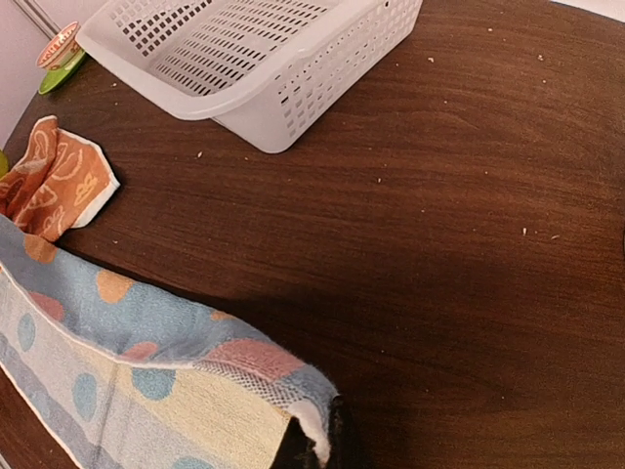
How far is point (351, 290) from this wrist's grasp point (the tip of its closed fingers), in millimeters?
115

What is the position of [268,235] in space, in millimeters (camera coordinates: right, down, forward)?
(-35, 2, 231)

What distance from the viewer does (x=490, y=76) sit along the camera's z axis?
0.239 m

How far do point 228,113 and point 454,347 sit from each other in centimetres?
18.4

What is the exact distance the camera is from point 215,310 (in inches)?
8.55

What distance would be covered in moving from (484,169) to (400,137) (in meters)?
0.067

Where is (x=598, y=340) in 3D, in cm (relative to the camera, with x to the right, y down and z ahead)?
(18.0, 6.9, 15.1)

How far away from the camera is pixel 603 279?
16.3 centimetres

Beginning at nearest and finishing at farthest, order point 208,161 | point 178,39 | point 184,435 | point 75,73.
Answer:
point 184,435 < point 208,161 < point 178,39 < point 75,73

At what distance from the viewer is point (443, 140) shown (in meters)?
0.227

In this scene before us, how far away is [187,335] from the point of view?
0.200m

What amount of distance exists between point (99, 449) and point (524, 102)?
1.481ft

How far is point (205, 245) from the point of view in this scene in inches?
9.46

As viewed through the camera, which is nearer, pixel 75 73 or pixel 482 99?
pixel 482 99

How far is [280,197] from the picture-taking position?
24.0 centimetres

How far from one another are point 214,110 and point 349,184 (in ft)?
0.381

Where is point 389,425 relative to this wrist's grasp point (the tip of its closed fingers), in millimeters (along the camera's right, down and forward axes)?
(40, 58, 76)

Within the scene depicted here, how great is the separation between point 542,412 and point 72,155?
498 mm

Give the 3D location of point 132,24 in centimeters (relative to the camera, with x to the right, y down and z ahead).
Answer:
(-23.2, -26.0, 31.4)

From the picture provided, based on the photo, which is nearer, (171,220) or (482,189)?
(482,189)

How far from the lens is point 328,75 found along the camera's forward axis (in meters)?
0.208

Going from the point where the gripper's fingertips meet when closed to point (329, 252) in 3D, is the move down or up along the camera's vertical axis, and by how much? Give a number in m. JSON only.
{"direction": "up", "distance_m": 0.041}

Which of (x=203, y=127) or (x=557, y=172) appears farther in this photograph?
(x=203, y=127)

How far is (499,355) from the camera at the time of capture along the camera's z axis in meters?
0.167

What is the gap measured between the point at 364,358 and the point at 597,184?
8.39 inches

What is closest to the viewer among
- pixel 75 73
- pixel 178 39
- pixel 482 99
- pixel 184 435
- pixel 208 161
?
pixel 184 435

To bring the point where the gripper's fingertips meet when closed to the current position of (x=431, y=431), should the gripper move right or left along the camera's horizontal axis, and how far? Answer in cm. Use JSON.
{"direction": "right", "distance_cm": 6.4}
